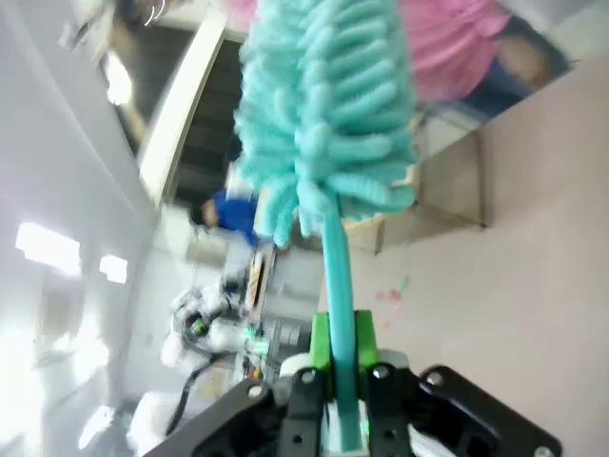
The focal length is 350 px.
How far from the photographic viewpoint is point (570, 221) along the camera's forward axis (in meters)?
0.36

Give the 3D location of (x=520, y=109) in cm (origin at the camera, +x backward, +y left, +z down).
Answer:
(-47.2, -38.0, -21.5)

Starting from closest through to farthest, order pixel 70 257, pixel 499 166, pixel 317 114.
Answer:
pixel 317 114
pixel 499 166
pixel 70 257

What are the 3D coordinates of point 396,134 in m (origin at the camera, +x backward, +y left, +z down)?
(-0.120, -0.037, -0.038)

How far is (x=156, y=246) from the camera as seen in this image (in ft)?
18.85

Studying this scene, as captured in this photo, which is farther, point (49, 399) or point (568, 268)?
point (49, 399)

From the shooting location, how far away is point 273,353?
2.27m

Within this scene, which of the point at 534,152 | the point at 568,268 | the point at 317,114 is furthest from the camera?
the point at 534,152

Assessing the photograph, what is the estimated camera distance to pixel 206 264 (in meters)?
5.86

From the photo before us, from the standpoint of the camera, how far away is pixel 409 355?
657 mm

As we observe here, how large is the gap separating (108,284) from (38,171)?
2.59 meters

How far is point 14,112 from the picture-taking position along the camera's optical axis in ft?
4.81

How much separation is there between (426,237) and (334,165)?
0.64 metres

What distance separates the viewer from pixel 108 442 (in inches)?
146.79

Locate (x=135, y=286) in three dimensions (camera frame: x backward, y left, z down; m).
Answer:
(-5.563, 2.812, 0.851)

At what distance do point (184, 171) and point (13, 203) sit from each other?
4258mm

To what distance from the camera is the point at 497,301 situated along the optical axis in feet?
1.55

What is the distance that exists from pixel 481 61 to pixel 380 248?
0.53 metres

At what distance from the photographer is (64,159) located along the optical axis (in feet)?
7.64

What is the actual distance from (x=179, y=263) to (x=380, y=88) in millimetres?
6056

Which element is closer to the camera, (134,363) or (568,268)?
(568,268)

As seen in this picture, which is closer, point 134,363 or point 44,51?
point 44,51

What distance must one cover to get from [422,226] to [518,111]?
0.33 meters
